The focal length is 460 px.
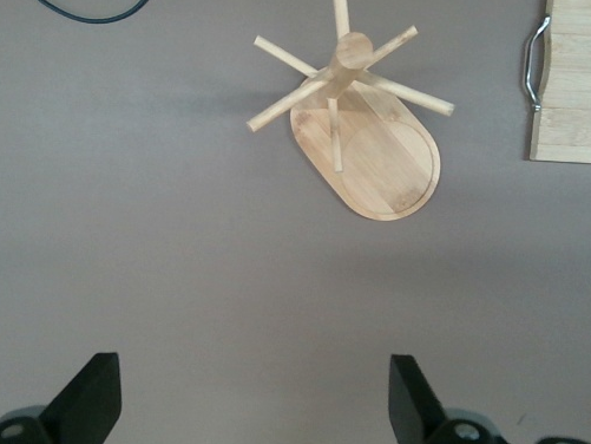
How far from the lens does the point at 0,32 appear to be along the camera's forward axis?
569 millimetres

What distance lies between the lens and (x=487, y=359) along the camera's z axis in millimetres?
636

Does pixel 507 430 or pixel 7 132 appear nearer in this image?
pixel 7 132

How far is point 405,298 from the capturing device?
0.622 m

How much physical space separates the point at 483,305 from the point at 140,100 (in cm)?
52.9

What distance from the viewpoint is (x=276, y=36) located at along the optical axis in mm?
573

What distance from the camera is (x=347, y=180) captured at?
23.18 inches

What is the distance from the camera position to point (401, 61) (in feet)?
1.899

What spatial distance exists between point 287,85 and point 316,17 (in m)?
0.093

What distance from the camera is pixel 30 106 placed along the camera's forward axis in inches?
22.94

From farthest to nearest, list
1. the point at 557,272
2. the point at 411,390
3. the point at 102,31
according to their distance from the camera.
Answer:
the point at 557,272 > the point at 102,31 > the point at 411,390

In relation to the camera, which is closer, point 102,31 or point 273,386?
point 102,31

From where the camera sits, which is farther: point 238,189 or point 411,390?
point 238,189

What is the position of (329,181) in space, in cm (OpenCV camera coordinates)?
(4.4, -5.3, 58.9)

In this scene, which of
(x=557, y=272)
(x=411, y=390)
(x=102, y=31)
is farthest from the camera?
(x=557, y=272)

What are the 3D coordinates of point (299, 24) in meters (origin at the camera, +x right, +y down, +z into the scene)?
(0.004, -0.251, 0.571)

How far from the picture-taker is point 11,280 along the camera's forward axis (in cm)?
61.5

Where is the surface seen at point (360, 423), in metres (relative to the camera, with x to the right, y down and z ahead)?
(0.090, 0.281, 0.647)

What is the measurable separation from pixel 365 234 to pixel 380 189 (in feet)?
0.208

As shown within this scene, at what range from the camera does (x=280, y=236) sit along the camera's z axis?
1.999 ft

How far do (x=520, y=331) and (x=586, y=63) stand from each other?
355 mm

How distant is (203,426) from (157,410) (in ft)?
0.226

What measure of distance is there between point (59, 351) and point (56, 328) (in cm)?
3.3
